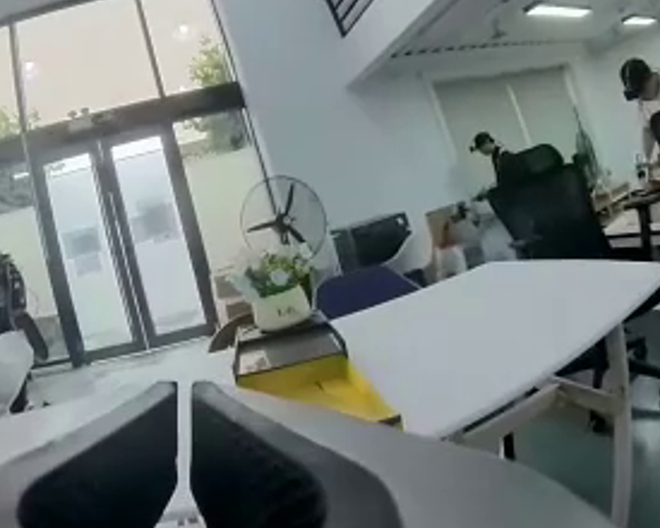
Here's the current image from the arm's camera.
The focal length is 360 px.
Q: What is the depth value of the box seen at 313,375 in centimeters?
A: approximately 66cm
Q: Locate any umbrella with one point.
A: no umbrella in view
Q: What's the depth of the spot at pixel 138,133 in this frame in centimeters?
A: approximately 336cm
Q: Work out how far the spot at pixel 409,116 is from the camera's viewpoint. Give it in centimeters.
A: approximately 440cm
